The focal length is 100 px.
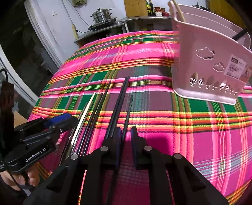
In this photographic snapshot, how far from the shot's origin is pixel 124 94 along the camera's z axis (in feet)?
0.545

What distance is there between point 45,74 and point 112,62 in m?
3.164

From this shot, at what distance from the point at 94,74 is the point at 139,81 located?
0.123 meters

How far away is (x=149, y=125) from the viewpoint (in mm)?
126

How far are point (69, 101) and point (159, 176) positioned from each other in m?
0.224

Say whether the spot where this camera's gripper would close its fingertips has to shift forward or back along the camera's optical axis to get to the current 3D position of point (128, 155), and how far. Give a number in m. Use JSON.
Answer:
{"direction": "back", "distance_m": 0.018}

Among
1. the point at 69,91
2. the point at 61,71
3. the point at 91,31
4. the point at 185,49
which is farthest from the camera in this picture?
the point at 91,31

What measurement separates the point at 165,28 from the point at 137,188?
1.608 meters

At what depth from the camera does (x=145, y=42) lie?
27.9 centimetres

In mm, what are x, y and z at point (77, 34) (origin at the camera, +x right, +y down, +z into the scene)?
(-702, -1059, 1000)

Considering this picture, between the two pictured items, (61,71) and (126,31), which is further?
(126,31)

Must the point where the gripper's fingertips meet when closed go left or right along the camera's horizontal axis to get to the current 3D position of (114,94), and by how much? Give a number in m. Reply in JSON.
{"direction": "left", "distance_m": 0.020}

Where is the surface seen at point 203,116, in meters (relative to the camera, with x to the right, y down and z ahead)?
(0.115, 0.016, 0.108)

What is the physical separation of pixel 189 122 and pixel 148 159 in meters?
0.087

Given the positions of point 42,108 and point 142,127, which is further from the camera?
point 42,108

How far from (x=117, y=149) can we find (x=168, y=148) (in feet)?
0.216

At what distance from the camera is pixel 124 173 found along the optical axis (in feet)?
0.323

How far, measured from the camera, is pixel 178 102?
132 millimetres

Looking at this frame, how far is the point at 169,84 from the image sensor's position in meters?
0.155

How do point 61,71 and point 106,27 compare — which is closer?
point 61,71

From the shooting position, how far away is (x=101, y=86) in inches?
7.69

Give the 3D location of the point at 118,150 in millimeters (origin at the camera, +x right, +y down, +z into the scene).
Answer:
(-6, 38, 78)

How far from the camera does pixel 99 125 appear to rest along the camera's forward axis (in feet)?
0.480

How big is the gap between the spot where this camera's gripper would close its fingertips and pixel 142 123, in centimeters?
2.6

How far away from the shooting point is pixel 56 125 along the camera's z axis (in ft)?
0.382

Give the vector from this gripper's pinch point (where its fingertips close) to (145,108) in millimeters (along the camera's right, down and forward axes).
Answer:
(28, -32, 12)

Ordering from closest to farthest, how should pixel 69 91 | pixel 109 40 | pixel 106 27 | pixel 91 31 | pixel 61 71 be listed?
pixel 69 91 < pixel 61 71 < pixel 109 40 < pixel 106 27 < pixel 91 31
